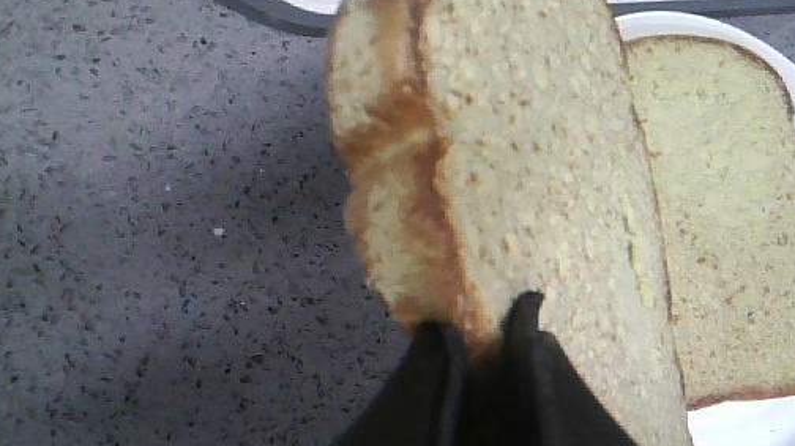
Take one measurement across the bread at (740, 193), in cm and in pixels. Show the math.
Actual size ≈ 13.9 cm
Edge pixels: (714, 39), (776, 396)
Size in pixels = sqrt((776 - 714)^2 + (396 - 39)^2) = 362 px
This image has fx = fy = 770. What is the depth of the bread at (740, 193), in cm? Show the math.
Distance from the camera = focal length * actual size / size in pixels = 770 * 13.9 / 362 = 29.6 cm
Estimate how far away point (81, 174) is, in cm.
22.8
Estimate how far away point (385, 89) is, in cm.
11.4
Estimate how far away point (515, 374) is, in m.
0.10
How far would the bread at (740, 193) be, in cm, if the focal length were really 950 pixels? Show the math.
Distance from the camera = focal length * actual size / size in pixels = 950 * 13.9 / 362 = 36.5 cm
